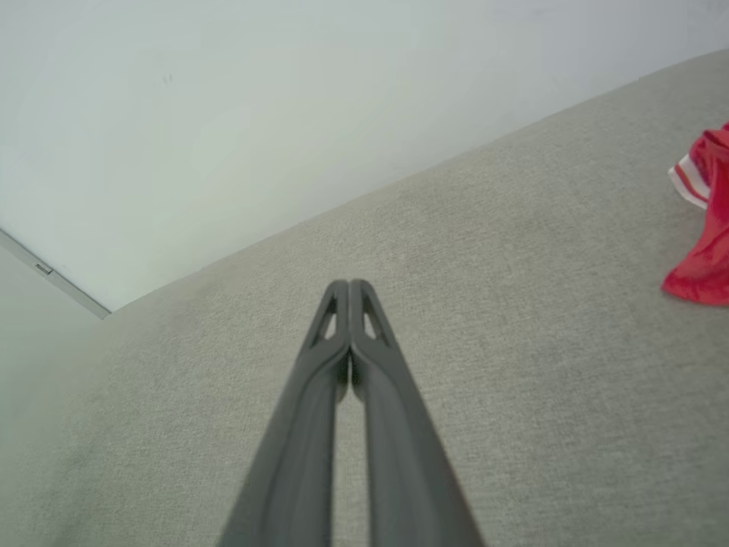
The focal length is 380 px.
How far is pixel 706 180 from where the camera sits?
234mm

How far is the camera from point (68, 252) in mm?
895

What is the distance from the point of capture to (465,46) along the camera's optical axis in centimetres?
53.9

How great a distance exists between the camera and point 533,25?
51.5 centimetres

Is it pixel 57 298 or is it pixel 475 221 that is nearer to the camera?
pixel 475 221

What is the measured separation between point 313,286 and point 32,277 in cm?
95.5

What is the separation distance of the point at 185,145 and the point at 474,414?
689mm

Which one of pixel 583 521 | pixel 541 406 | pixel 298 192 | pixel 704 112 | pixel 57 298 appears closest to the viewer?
pixel 583 521

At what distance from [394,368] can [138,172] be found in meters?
0.830

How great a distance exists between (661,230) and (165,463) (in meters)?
0.402

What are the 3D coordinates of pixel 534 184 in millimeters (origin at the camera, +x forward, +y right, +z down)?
(329, 148, -78)

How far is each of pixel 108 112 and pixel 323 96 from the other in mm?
405

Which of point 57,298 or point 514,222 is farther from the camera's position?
point 57,298

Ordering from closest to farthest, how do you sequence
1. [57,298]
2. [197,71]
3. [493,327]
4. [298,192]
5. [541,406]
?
[541,406] < [493,327] < [197,71] < [298,192] < [57,298]

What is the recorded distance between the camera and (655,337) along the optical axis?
0.196 metres

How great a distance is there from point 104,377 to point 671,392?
1.867 feet

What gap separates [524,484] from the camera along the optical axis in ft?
0.591

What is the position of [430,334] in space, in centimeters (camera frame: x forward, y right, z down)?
(26.1, 4.5, 4.2)

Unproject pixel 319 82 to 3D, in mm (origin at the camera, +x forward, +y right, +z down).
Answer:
(586, -73, -307)

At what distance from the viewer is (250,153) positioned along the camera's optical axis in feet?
2.207

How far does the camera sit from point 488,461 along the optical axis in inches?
7.56

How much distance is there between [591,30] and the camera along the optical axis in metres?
0.512

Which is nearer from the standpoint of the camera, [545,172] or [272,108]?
[545,172]
